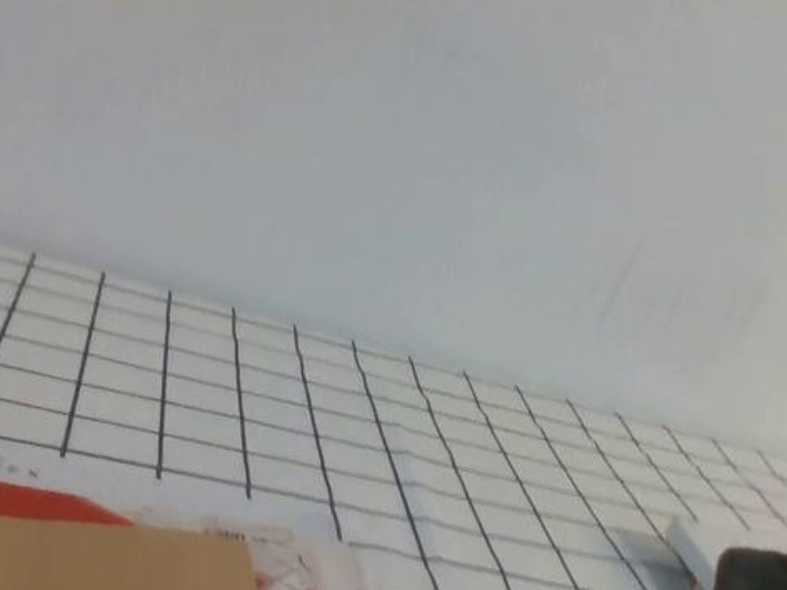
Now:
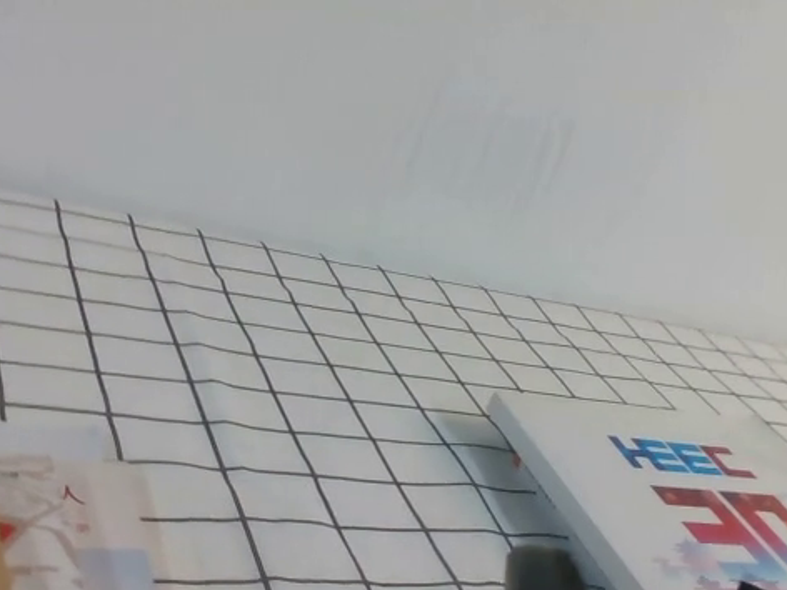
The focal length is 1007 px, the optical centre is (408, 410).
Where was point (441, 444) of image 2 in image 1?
[619, 559]
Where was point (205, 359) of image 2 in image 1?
[411, 465]
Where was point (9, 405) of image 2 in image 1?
[253, 487]
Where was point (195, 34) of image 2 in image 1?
[424, 191]
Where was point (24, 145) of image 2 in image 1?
[272, 278]
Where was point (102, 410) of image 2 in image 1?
[326, 499]
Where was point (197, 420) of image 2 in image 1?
[403, 515]
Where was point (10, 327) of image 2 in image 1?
[256, 425]
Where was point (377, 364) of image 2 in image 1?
[563, 484]
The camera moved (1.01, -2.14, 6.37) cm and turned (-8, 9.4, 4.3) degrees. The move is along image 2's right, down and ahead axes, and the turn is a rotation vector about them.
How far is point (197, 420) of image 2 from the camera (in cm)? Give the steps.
Match in image 1: (403, 515)
Lens distortion: small
Without the rotation = (403, 515) rotated by (8, -9.4, -4.3) degrees = (239, 381)
Disparity in x = 239 − 197 = 42 px
Pixels from centre = 239 − 408 = -169 px
Depth = (focal length × move right − pixels from centre × move ahead) / disparity = (1007 × 1.01 − (-169) × 6.37) / 42 = (1017.07 − (-1076.53)) / 42 = 2093.6 / 42 = 49.8 cm
